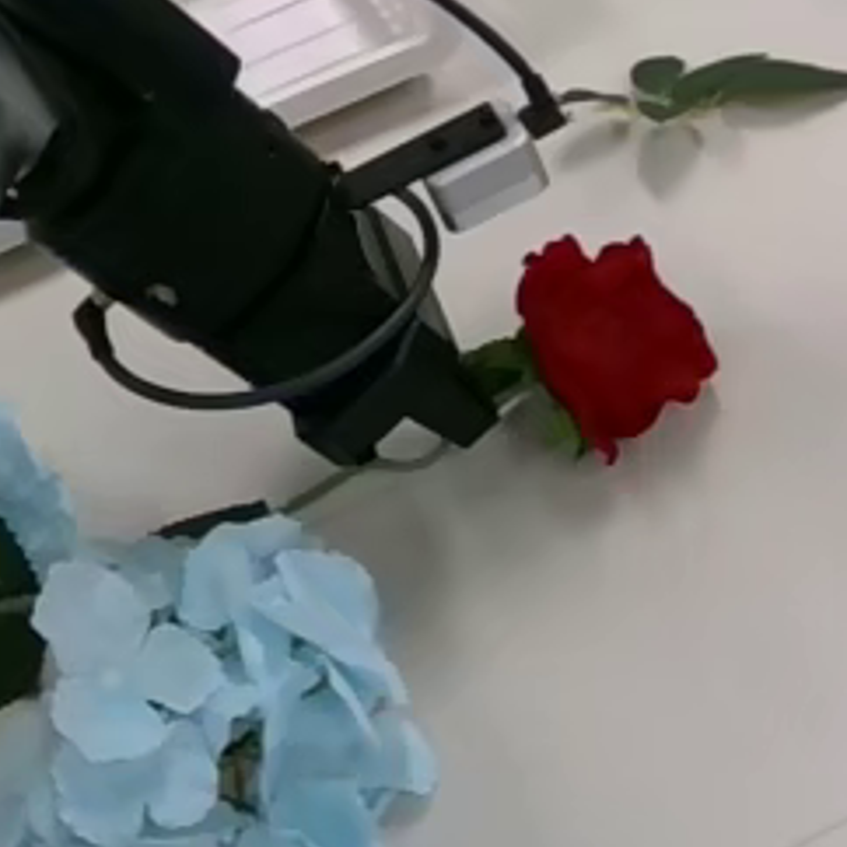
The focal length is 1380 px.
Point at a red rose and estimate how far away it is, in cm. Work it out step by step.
Pixel: (610, 341)
Opposite edges: (546, 245), (661, 408)
Size in pixels = √((661 - 546)² + (408 - 245)²) = 199 px
Physical size ≈ 7.6 cm
Depth = focal length · physical size / size in pixels = 1380 · 7.6 / 199 = 52.7 cm
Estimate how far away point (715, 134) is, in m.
0.697
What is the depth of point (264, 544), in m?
0.467
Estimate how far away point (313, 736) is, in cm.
43.9
